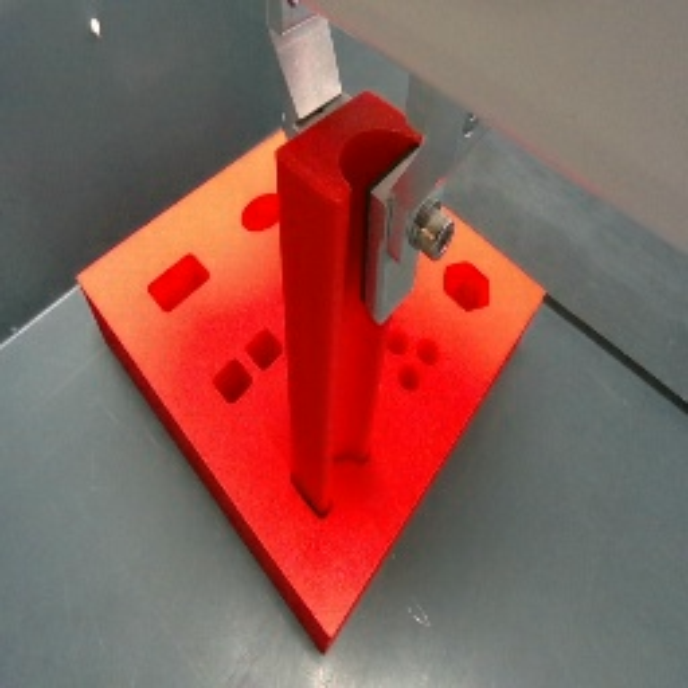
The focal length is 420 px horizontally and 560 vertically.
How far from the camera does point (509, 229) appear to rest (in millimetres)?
370

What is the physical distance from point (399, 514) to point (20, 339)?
28.3 cm

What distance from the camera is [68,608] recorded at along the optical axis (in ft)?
0.75

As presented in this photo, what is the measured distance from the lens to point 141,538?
249mm

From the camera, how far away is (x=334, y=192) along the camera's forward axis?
10.5 centimetres

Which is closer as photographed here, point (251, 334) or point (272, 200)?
point (251, 334)

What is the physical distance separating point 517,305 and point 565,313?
0.10 m

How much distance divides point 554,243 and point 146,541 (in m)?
0.35

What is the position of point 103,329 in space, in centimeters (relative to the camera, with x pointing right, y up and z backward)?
(-16.1, 0.8, -28.8)

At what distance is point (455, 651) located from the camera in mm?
237

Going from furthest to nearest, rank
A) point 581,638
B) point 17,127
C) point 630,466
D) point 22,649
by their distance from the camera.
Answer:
point 630,466 → point 17,127 → point 581,638 → point 22,649

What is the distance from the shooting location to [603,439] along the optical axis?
30.7 cm

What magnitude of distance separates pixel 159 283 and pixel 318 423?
162 mm

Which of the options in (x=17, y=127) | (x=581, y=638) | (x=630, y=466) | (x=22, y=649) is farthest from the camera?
(x=630, y=466)

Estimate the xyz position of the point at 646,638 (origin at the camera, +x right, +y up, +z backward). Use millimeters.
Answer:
(185, -132, -249)

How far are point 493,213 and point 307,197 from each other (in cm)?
30.9

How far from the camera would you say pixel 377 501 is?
22.1 cm

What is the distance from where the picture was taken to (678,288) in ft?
1.04

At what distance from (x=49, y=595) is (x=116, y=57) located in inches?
10.78

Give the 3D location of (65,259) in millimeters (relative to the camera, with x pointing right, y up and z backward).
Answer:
(-206, 49, -317)

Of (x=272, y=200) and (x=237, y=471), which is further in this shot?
(x=272, y=200)

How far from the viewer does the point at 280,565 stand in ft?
0.66

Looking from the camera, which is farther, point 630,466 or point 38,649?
point 630,466
